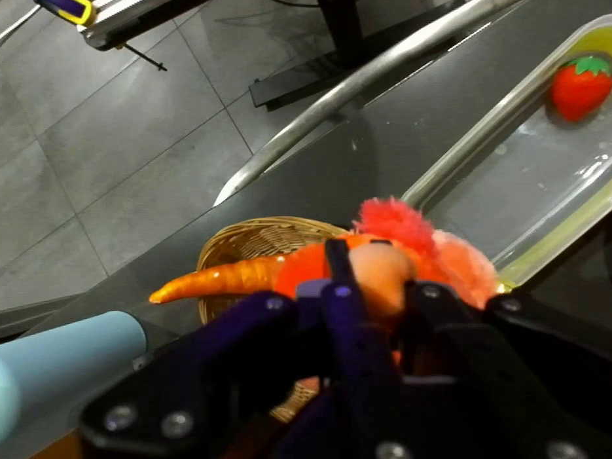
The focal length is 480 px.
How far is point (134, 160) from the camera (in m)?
1.526
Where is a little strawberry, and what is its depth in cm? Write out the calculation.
Position in the image: (582, 88)
Edges: (561, 66), (599, 105)
Apparent span = sqrt((599 - 561)**2 + (105 - 66)**2) = 54 px
Physical span ~ 4.4 cm
Distance from the camera = focal length * physical span / apparent span = 480 * 4.4 / 54 = 39.1 cm
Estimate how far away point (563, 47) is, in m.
0.370
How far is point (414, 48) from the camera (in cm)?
54.1
